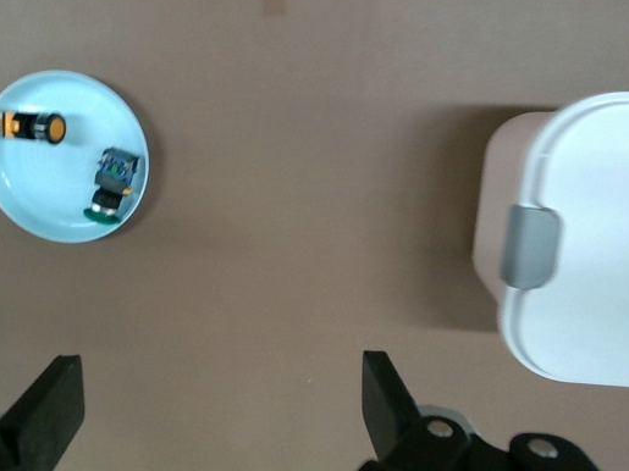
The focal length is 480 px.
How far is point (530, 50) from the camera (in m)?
0.473
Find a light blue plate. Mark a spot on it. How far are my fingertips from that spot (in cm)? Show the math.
Where the fingertips would meet: pixel (225, 362), depth ~ 16.4 cm
Light blue plate: pixel (38, 181), depth ~ 52.7 cm
Ahead = object depth - fingertip depth = 52.7 - 16.4 = 36.3 cm
Right of the fingertips ~ -23.2 cm
Down from the fingertips ~ -6.5 cm
Straight-line distance = sqrt(ahead**2 + right**2 + down**2) = sqrt(36.3**2 + (-23.2)**2 + (-6.5)**2) = 43.6 cm
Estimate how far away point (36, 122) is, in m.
0.475
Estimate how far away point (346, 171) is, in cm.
50.9
